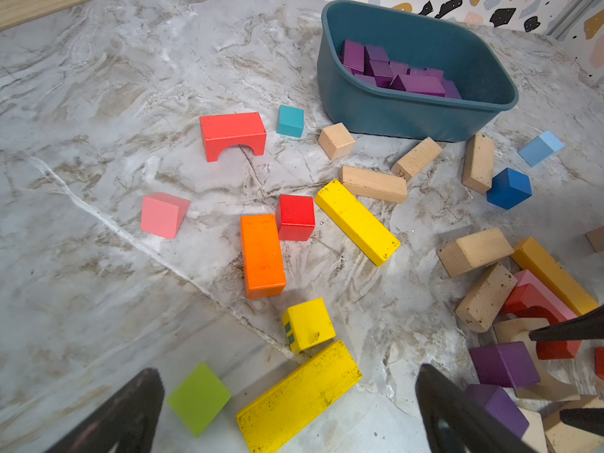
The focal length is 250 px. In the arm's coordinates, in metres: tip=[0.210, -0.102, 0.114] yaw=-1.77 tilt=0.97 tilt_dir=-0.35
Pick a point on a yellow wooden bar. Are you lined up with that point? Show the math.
Yellow wooden bar: pixel (300, 396)
Going straight down, the gripper lands at: (259, 376)
Gap right in the picture: about 0.027 m
Gap up in the picture: about -0.011 m
Picture right, in the arm's axes = (cos(yaw), sin(yaw)) = (cos(-1.77), sin(-1.77)) = (-0.198, -0.980)
Picture up, in the arm's axes = (-sin(yaw), cos(yaw)) = (0.980, -0.198)
Move = gap right * picture right + gap up * picture up = 0.027 * (-0.198, -0.980) + (-0.011) * (0.980, -0.198) = (-0.016, -0.024) m
Target = tip + move = (0.210, -0.102) + (-0.016, -0.024) = (0.194, -0.126) m
Length of the move = sqrt((-0.016)^2 + (-0.024)^2) = 0.029 m
Lined up (within 0.02 m)? 0.029 >= 0.02, so no
